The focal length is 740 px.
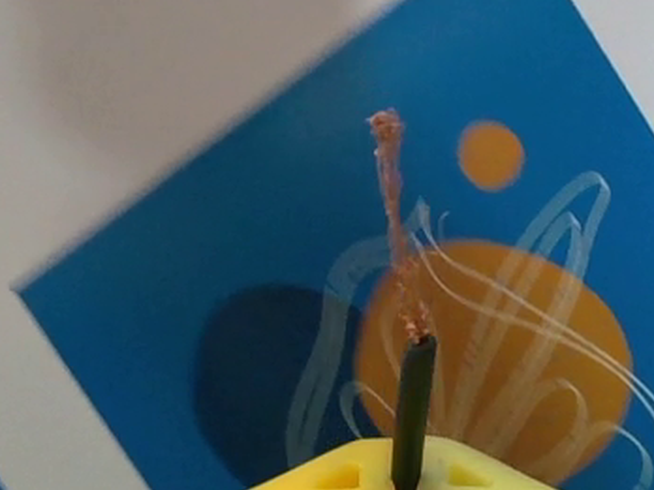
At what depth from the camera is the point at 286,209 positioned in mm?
442

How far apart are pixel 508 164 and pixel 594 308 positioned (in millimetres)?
91

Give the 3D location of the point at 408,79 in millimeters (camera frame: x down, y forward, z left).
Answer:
(-89, 392, -44)

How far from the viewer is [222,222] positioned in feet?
1.512

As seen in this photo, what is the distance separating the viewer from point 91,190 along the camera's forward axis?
49.1 cm

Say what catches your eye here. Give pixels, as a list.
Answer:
- black cable (412,404)

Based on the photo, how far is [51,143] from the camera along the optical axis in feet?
1.616

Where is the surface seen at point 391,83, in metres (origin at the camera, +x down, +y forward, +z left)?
(-0.088, 0.397, -0.035)

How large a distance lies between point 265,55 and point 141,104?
90 mm

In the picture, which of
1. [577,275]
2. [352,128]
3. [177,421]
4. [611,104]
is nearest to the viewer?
[611,104]

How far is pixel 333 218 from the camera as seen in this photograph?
1.418ft

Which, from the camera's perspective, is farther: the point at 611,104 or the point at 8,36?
the point at 8,36

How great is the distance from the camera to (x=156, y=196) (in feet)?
1.553

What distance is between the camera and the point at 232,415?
50.0 centimetres

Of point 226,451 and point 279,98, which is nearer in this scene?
point 279,98

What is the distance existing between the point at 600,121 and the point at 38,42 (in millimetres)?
344

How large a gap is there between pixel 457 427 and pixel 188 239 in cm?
20.2

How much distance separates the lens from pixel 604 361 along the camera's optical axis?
394 mm
